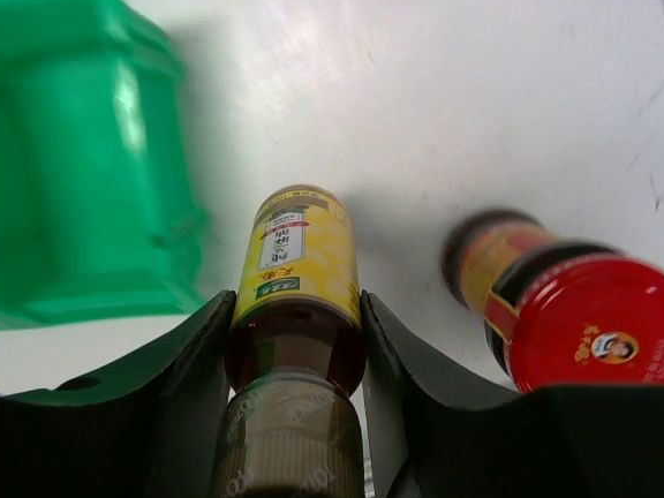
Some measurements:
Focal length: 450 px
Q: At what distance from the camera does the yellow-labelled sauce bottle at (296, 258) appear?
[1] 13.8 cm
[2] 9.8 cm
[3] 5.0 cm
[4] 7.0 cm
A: [1]
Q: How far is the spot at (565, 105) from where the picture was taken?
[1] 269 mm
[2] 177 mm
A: [1]
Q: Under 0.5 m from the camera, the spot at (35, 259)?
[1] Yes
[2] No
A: [1]
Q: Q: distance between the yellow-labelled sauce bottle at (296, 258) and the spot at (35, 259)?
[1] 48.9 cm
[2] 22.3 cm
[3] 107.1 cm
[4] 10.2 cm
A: [2]
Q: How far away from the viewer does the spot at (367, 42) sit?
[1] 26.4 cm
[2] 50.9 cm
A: [1]
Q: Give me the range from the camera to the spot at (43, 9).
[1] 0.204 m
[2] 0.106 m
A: [1]
